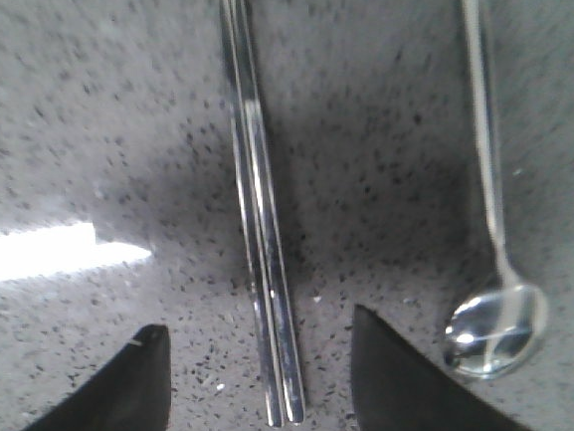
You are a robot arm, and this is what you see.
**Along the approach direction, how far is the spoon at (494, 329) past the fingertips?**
55 millimeters.

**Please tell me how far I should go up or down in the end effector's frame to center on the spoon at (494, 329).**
27 millimeters down.

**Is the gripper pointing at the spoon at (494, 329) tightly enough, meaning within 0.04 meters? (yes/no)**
No.

